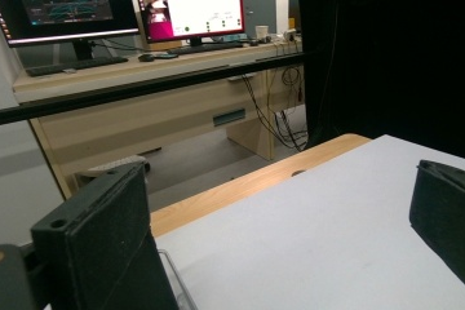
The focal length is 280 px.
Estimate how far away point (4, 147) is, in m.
1.080
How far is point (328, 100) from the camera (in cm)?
149.7
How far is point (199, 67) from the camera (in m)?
1.364
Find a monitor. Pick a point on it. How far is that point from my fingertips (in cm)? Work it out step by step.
Where the fingertips would meet: at (272, 173), depth ≈ 11.4 cm
Monitor: at (176, 20), depth ≈ 159.5 cm
Ahead = object depth - fingertip depth = 159.5 - 11.4 = 148.1 cm
Right of the fingertips ≈ -42.4 cm
Down from the fingertips ≈ -77.9 cm
Distance = sqrt(ahead^2 + right^2 + down^2) = sqrt(148.1^2 + (-42.4)^2 + (-77.9)^2) = 172.6 cm
